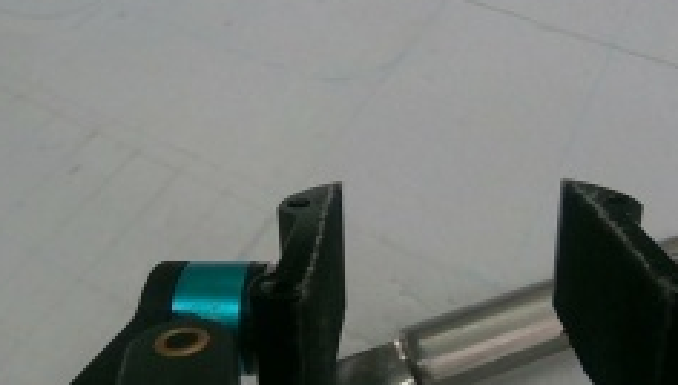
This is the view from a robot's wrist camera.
- Depth comparison between the spot at (251,64) and the spot at (300,377): which is farther?
- the spot at (251,64)
- Is it the spot at (202,44) or the spot at (389,374) that's closer to the camera?
- the spot at (389,374)
- How far is the spot at (486,374) from where the picture was taken? Roughly is fine.
- 156 mm
- Depth ordering question: the spot at (587,239) in front of the spot at (392,369) relative to the camera?
- yes
- For the log: distance between the spot at (486,374) and the spot at (300,377)? Roughly is fine.
- 96 mm
- Calculate the distance from the spot at (392,369) to the spot at (202,44). Roughly is fine.
- 163 mm
- Between the spot at (251,64) and the spot at (587,239), what's the distance? Roughly is fine.
- 183 mm
